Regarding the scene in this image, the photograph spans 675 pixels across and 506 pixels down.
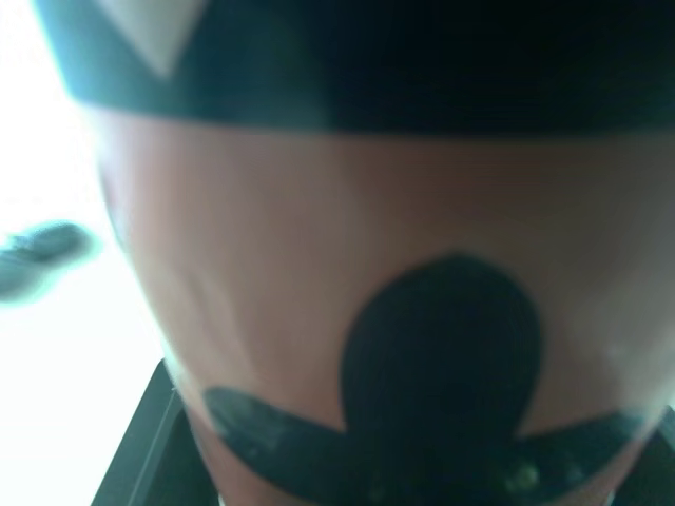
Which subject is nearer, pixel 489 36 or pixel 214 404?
pixel 489 36

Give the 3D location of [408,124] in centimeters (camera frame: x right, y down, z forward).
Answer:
(0.8, -1.5, 4.7)

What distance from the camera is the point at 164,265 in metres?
0.059

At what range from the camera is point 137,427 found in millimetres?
67

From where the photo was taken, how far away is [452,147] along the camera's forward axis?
0.047 metres

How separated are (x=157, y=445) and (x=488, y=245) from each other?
5.8 cm

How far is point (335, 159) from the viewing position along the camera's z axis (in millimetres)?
49

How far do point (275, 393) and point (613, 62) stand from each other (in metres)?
0.059

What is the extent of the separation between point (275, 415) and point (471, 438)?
2.8cm

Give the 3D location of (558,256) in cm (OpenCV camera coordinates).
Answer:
(2.7, 0.1, 5.1)

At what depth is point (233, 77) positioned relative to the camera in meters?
0.045

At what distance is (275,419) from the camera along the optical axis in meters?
0.061

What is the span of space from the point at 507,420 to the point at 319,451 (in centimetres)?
2.8

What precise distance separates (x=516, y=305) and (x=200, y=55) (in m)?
0.048

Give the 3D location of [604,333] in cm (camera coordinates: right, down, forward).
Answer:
(3.7, 1.1, 5.7)

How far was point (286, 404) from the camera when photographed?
6.0 cm

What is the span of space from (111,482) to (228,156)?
0.049 meters

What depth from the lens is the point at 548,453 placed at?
6.2cm

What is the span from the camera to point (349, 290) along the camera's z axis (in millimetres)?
53
